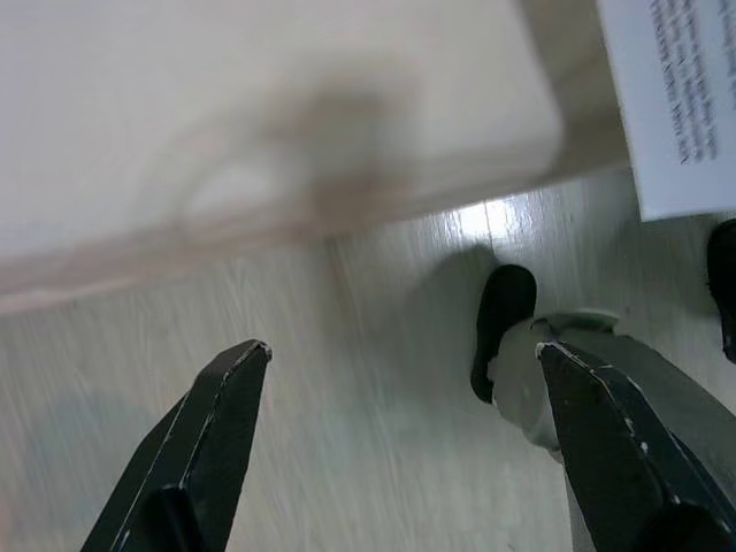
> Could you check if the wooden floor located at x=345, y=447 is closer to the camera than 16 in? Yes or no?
no
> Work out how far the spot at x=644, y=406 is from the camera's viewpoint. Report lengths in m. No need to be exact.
0.08 m
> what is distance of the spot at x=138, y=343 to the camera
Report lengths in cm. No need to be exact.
71 cm
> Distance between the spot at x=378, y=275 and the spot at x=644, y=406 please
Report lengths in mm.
575 mm
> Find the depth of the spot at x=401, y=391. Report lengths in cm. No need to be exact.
67 cm
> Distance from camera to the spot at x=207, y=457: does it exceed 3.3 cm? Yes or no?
yes
